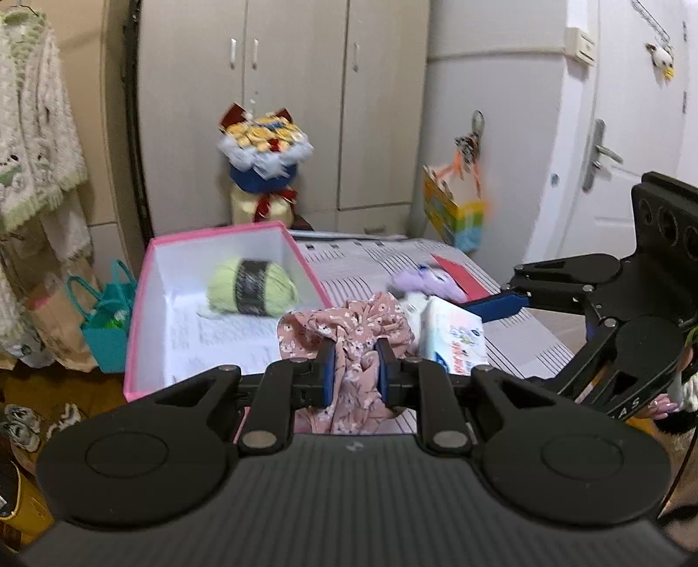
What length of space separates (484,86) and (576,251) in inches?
24.28

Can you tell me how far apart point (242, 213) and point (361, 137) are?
1.753 feet

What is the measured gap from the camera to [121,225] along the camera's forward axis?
3.337 feet

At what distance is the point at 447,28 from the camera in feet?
3.14

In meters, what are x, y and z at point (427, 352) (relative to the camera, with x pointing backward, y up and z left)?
(-0.173, -0.046, -0.041)

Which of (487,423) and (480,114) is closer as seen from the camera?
(487,423)

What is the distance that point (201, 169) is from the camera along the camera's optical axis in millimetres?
964

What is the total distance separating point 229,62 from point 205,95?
5.15 inches

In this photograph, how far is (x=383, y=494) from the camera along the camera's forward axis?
0.142ft

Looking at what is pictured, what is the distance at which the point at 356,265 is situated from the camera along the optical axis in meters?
0.61

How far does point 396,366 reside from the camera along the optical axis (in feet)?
0.37

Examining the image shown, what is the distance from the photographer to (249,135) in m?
0.77

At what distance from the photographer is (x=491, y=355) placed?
0.43 metres

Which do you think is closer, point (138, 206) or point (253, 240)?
point (253, 240)

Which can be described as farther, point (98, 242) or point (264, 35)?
point (98, 242)

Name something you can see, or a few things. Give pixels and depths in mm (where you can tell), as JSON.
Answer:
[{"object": "crumpled pink floral cloth", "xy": [349, 336], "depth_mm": 145}, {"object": "striped bed cover", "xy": [537, 336], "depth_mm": 466}, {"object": "lilac plush toy", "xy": [425, 281], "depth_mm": 479}, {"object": "dark paper band", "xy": [250, 291]}]

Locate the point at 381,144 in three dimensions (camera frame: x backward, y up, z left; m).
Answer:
(-1.192, 0.480, -0.114)

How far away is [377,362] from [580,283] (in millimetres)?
151
